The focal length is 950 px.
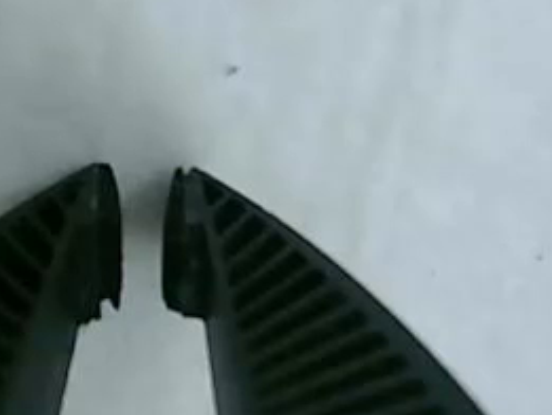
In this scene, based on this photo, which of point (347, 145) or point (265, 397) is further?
point (347, 145)

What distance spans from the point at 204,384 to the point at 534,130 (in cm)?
7.1

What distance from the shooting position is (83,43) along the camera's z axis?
137 mm

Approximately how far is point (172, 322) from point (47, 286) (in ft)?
0.176

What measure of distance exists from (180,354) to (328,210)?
0.034 metres

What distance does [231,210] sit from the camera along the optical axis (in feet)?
0.410

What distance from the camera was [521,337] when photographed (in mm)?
185

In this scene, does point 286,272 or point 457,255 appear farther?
point 457,255

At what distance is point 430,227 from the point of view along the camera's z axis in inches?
6.70

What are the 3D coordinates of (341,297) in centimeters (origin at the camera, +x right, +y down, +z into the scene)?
(0.7, 0.9, 10.5)

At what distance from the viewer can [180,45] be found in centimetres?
14.1

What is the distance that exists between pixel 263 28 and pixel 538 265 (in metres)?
0.071

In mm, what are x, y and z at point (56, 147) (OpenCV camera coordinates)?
(-33, -9, 141)

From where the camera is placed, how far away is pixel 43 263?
0.114 meters

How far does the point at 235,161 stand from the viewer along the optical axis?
0.150 m

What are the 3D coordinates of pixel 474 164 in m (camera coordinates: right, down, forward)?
(0.034, -0.008, 0.168)

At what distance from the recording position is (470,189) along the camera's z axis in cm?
16.9

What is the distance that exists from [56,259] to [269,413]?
0.109 ft

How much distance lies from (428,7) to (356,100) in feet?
0.062

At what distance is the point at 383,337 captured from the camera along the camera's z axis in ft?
0.329

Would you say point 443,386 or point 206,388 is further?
point 206,388
